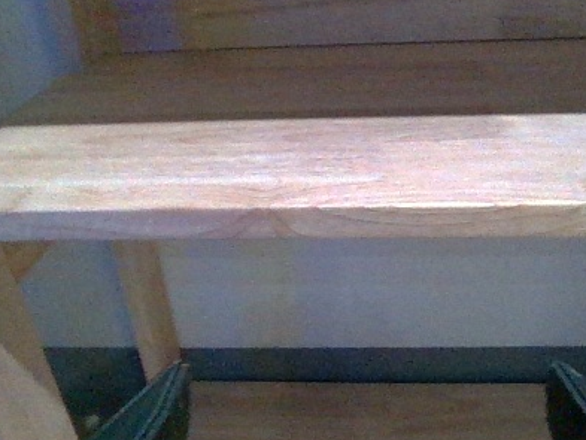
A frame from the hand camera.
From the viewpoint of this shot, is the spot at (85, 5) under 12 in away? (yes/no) no
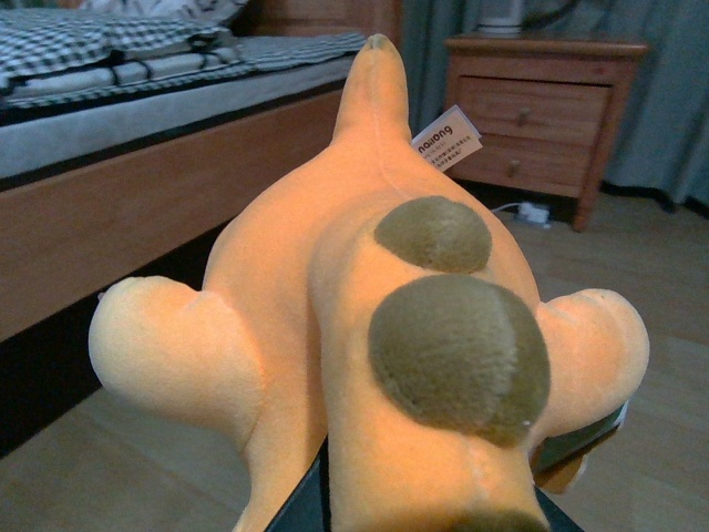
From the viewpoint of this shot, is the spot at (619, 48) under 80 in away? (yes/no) yes
